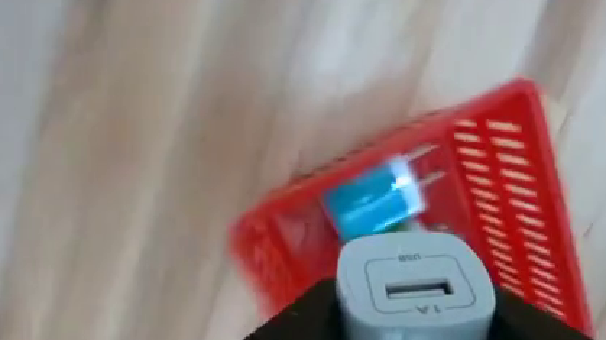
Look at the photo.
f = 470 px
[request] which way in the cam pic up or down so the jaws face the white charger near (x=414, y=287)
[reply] up
